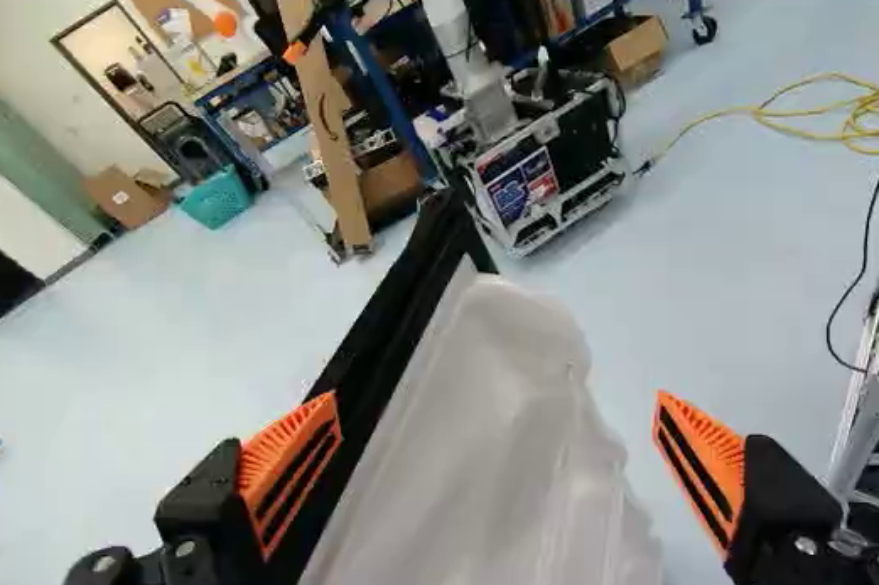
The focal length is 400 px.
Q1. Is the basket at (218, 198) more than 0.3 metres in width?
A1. Yes.

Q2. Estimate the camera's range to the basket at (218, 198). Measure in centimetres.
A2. ~342.9 centimetres.

